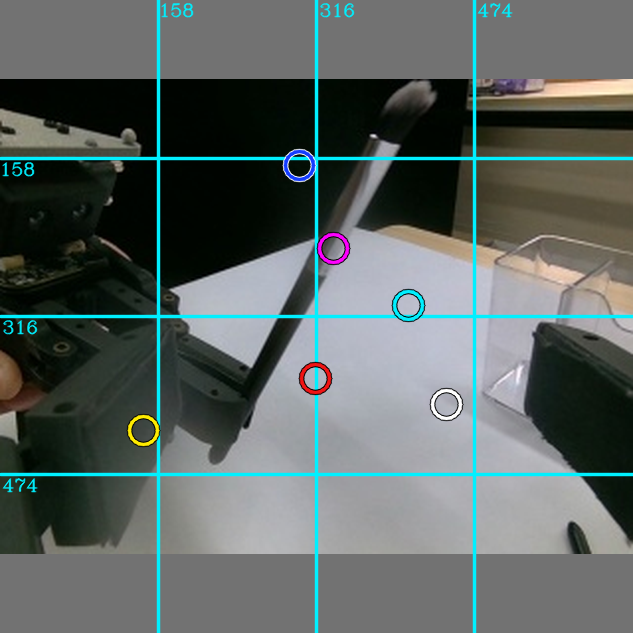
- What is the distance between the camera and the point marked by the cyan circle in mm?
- About 418 millimeters.
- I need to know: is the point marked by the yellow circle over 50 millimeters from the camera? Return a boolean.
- True
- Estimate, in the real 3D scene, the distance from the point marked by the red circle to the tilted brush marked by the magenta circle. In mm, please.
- About 226 millimeters.
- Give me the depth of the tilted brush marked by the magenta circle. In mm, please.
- About 118 millimeters.
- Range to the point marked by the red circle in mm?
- About 334 millimeters.
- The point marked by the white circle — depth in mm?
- About 295 millimeters.
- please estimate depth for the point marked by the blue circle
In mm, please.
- About 1008 millimeters.
